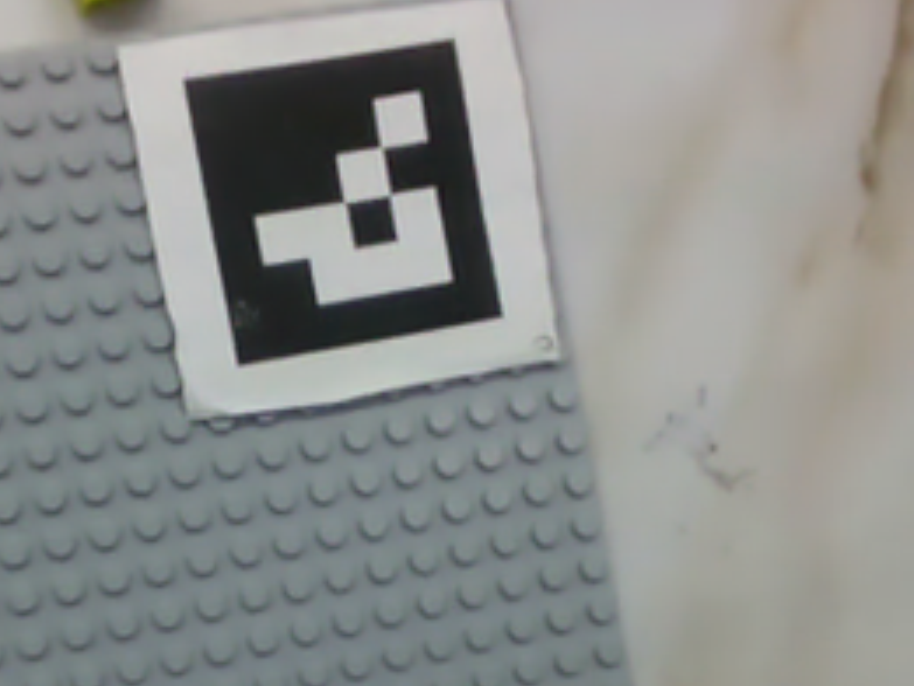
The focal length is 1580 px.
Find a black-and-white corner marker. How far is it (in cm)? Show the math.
Pixel: (334, 131)
Endpoints: (154, 238), (534, 172)
Apparent span = √((534 - 154)² + (238 - 172)²) = 386 px
Real span ≈ 7.1 cm
Depth = focal length · real span / apparent span = 1580 · 7.1 / 386 = 29.1 cm
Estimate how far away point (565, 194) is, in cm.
29.2
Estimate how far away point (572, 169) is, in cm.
29.2
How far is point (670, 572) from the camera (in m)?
0.298
